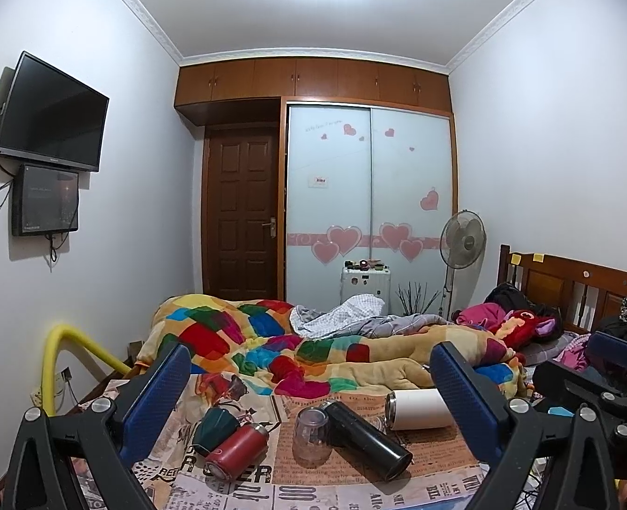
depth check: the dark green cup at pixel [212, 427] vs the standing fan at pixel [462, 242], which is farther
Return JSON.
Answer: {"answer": "standing fan"}
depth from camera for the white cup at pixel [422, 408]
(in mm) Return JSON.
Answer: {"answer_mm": 454}
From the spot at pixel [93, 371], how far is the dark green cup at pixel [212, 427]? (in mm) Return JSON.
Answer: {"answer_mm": 1347}
